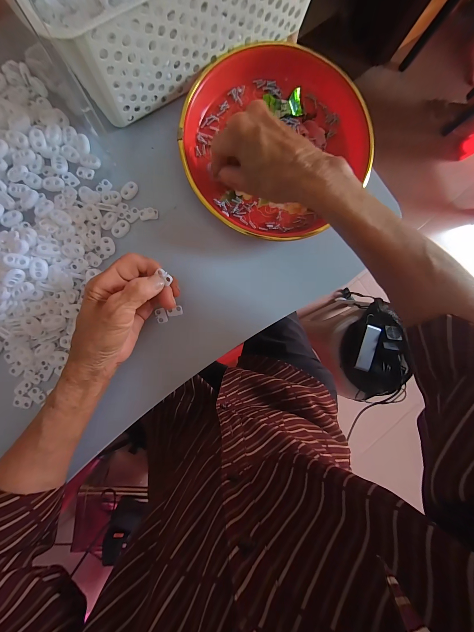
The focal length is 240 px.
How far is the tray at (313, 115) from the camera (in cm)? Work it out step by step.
Opposite edges: (275, 42), (275, 241)
True size ≈ 23.6 cm
Size in the image = 241 - 42 = 199 px
Depth = focal length * true size / size in the image = 240 * 23.6 / 199 = 28.5 cm
